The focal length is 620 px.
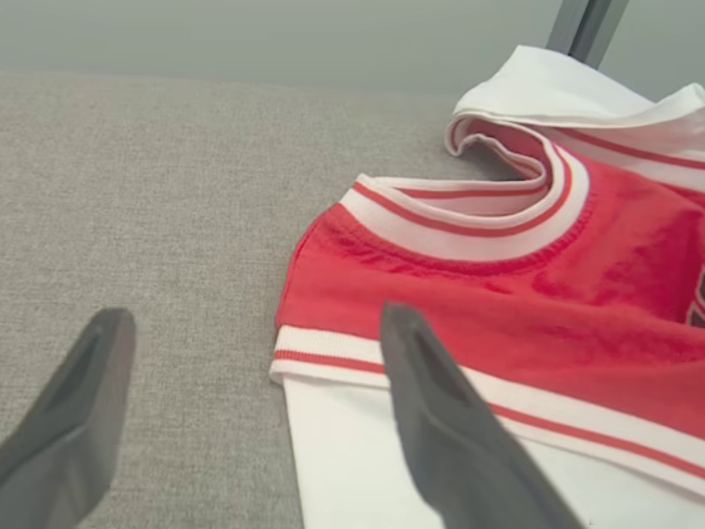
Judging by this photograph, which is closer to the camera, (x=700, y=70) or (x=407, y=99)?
(x=407, y=99)

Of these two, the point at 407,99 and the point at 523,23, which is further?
the point at 523,23

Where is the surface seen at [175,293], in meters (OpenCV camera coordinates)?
(-0.063, 0.011, 0.217)

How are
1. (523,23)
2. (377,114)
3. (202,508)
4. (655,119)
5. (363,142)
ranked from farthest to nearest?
(523,23), (377,114), (363,142), (655,119), (202,508)

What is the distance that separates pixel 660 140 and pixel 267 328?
7.67 inches

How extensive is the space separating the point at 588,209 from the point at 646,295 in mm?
40

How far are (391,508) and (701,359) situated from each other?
0.104 meters

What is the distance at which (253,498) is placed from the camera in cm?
16.5

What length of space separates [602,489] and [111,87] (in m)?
0.323

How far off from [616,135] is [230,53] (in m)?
0.455

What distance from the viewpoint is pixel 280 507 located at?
165 millimetres

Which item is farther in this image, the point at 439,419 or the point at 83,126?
the point at 83,126

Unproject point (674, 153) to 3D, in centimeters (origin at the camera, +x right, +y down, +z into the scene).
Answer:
(14.0, -4.8, 29.1)

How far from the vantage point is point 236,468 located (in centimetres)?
17.1

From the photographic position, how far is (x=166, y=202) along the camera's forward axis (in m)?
0.260

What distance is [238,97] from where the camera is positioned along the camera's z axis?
1.193 feet

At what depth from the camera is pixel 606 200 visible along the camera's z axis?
0.250m

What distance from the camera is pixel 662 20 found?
0.698 metres

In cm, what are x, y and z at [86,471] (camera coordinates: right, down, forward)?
(-3.3, 2.6, 7.4)

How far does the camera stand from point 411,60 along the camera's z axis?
26.66 inches

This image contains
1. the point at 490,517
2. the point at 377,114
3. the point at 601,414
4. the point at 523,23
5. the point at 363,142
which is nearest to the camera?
the point at 490,517

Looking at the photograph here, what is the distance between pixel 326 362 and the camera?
19.4 cm

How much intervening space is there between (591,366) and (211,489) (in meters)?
0.119
